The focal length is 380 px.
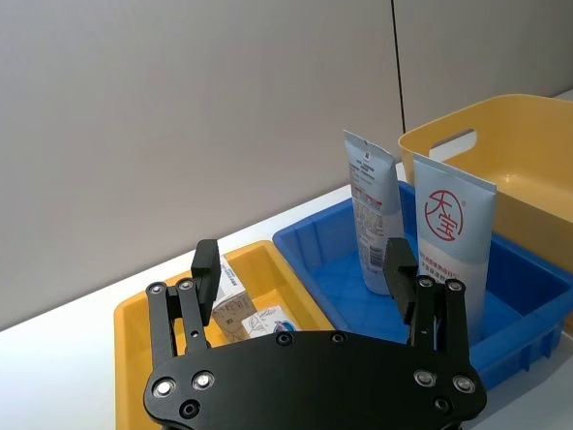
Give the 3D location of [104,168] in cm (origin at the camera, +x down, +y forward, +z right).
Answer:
(-5.5, 45.6, -21.9)

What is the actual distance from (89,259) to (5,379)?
0.157 m

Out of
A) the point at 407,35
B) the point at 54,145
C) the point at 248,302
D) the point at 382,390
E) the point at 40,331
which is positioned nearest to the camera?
the point at 382,390

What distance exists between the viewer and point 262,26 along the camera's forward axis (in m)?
0.464

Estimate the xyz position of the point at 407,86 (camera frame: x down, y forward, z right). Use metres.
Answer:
(-0.210, 0.616, 0.197)

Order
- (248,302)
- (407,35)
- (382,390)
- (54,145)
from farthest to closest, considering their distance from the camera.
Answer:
(407,35)
(54,145)
(248,302)
(382,390)

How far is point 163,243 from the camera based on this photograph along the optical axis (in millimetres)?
543

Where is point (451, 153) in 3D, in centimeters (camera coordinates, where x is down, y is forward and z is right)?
(-10.5, 64.5, 28.2)

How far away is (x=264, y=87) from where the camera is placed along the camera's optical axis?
19.79 inches

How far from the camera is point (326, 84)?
54.5cm

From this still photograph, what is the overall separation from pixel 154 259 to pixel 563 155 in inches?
21.91

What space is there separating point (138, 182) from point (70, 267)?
144 mm

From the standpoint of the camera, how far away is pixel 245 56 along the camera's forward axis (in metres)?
0.471

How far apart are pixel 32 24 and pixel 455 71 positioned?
23.91 inches

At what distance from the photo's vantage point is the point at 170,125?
468mm

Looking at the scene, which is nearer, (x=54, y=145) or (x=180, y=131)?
(x=54, y=145)

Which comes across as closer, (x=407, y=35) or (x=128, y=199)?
(x=128, y=199)

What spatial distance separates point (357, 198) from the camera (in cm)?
37.4

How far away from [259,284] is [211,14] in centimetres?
31.7

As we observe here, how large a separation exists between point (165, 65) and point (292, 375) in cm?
41.3

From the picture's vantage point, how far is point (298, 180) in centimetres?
60.4

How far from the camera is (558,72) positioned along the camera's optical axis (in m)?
0.741

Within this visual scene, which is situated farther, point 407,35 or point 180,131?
point 407,35
